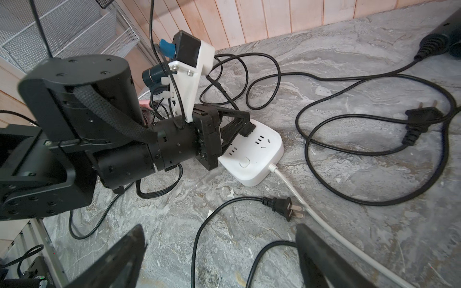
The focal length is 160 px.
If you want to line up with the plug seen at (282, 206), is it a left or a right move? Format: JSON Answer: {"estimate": "right"}
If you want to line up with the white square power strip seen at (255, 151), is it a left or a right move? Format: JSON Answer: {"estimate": "right"}
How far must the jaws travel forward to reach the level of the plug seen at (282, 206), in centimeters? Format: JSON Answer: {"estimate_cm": 9}
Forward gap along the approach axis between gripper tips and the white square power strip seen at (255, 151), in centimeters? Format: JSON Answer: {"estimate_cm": 17}
